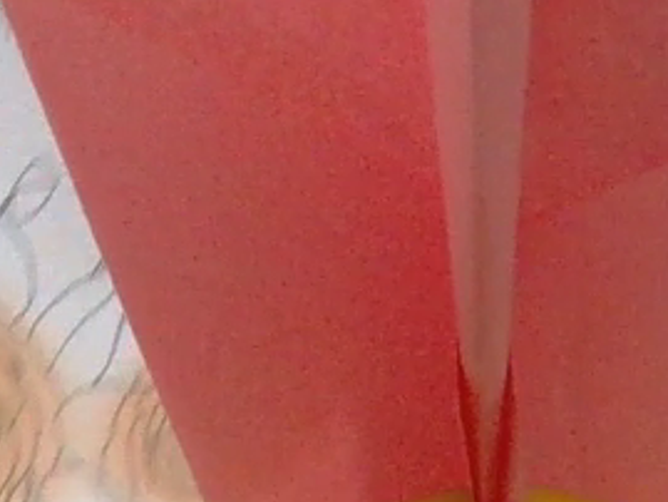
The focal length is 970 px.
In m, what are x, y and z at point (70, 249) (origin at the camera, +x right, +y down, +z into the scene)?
(-0.038, 0.000, 0.149)

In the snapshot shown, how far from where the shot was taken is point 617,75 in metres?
0.088

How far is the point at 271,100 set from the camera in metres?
0.093

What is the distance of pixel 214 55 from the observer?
0.093m

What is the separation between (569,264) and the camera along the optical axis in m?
0.094

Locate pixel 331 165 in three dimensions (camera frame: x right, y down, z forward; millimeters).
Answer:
(0, -8, 94)

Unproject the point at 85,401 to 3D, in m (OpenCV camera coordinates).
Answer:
(-0.036, 0.022, 0.151)

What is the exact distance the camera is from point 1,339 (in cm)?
15.3

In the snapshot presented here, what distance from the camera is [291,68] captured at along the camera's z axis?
9.1 cm

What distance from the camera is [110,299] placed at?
0.148 m

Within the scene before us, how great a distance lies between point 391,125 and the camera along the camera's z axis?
9.0 cm

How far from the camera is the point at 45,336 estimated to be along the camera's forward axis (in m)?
0.151
